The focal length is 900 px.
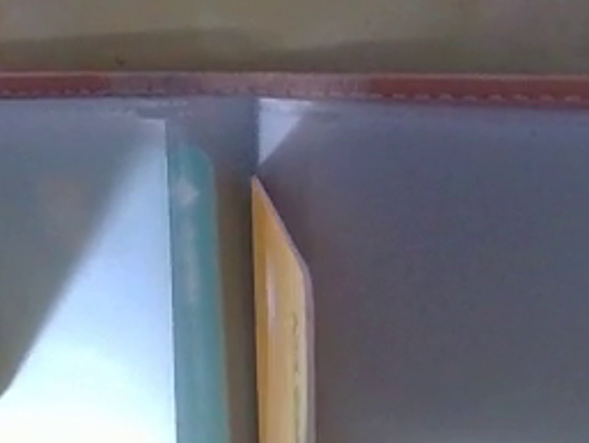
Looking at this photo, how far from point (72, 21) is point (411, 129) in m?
0.06

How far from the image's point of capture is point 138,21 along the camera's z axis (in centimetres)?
13.6

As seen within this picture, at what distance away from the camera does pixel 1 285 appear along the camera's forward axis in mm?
145

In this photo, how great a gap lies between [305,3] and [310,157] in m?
0.02

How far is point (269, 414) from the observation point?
12.4 cm

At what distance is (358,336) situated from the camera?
125 mm

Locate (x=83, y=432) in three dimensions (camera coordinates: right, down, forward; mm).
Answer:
(-35, 35, 146)

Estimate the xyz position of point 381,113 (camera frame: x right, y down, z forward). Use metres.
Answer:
(0.011, -0.014, 0.119)

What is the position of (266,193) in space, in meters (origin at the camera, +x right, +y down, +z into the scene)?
(-0.004, -0.004, 0.126)

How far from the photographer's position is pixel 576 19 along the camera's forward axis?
110 mm

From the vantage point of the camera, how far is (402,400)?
0.12 metres

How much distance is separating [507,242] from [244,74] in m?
0.04

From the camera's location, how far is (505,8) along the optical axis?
0.11m

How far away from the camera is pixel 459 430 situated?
12.0cm

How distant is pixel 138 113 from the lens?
0.412 ft

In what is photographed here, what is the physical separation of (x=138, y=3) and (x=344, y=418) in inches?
2.70

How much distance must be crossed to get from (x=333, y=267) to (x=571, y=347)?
3.3 cm
